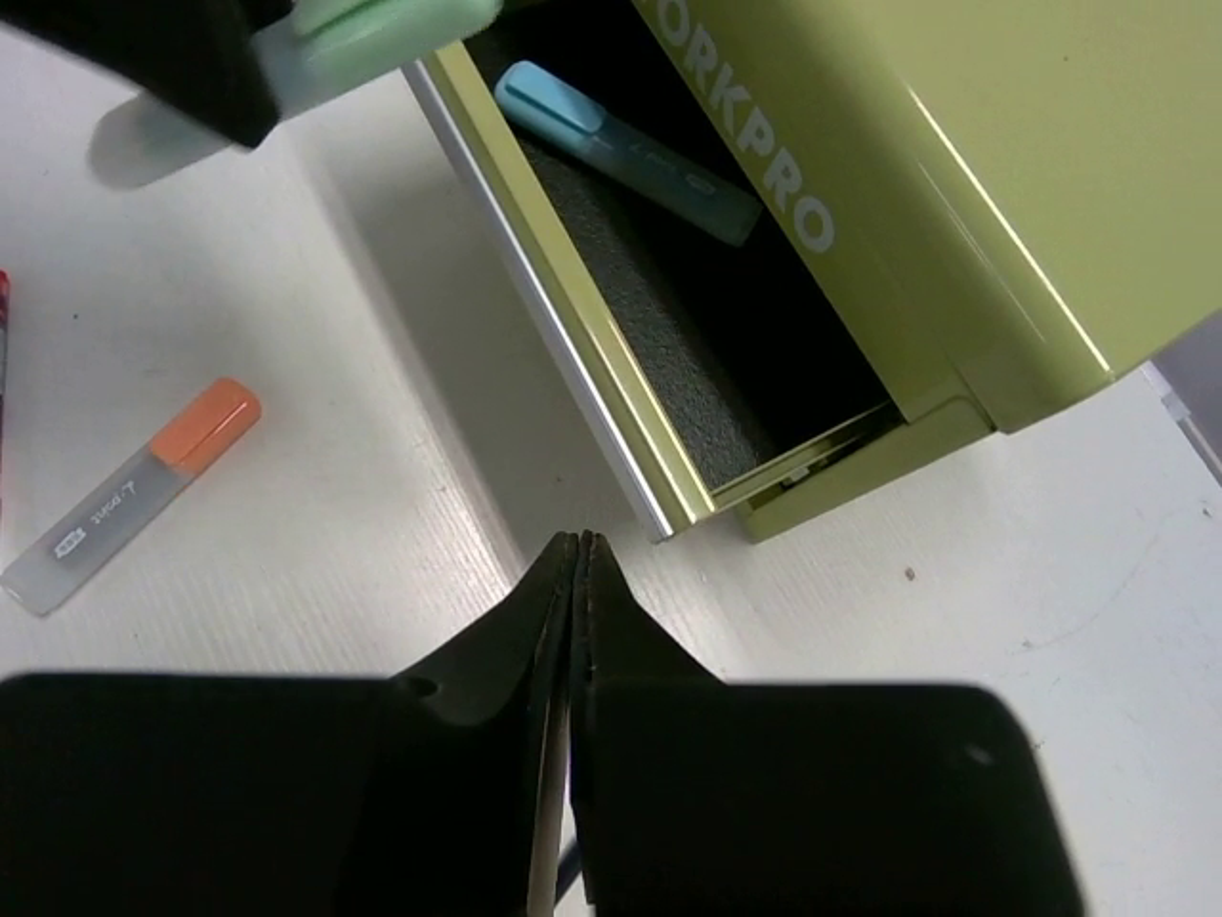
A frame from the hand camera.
### What's the distance from my viewpoint to the light blue marker, in inches?
Approximately 11.7 in

### Can you estimate how wide the light blue marker actually is, in inches?
Approximately 0.8 in

### what length is the light blue marker
(Unit: inches)
Approximately 4.6 in

